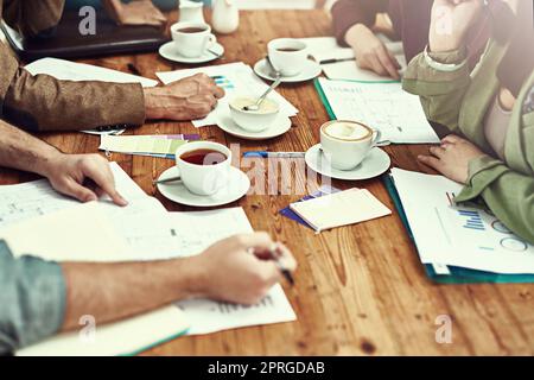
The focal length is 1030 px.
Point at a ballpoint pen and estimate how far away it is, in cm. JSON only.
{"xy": [280, 265], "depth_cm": 147.3}
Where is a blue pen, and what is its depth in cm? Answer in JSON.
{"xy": [274, 154], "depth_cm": 184.3}
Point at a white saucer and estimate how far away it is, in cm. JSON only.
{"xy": [204, 201], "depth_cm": 166.3}
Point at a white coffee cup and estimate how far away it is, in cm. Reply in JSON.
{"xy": [347, 143], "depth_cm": 173.7}
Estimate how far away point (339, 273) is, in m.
1.542
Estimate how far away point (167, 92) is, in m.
1.990
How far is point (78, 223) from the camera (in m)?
1.576
